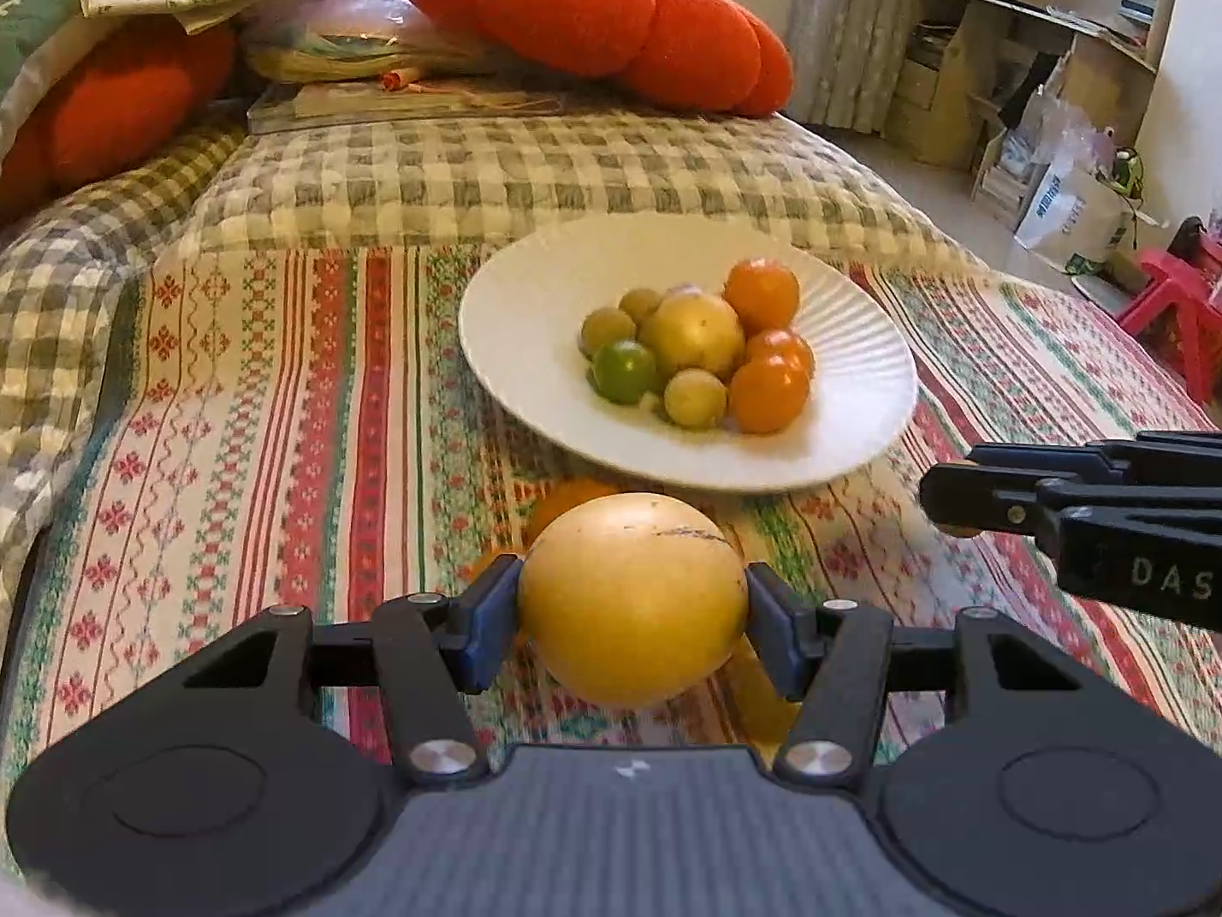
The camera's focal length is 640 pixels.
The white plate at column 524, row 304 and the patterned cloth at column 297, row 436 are 5.0 inches apart.
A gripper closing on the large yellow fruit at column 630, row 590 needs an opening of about 1.9 inches.
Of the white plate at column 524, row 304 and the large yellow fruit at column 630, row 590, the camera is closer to the large yellow fruit.
